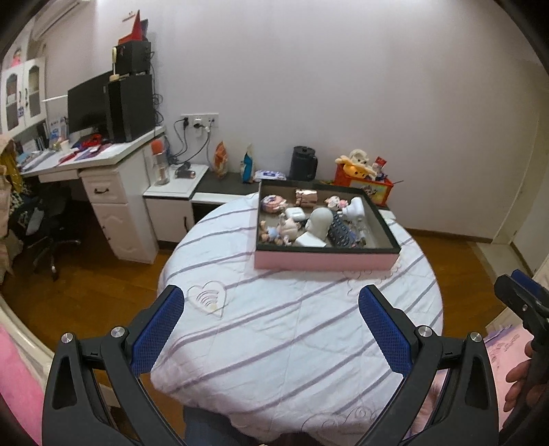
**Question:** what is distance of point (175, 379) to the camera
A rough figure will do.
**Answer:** 233 mm

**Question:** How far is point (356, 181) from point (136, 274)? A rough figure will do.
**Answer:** 1467 mm

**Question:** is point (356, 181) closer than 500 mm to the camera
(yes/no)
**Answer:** no

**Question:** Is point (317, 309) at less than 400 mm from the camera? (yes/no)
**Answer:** yes

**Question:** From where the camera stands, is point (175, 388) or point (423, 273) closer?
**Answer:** point (175, 388)

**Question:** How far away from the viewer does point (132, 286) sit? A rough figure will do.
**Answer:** 1062 mm

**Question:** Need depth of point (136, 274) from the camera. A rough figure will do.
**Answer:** 1134 mm

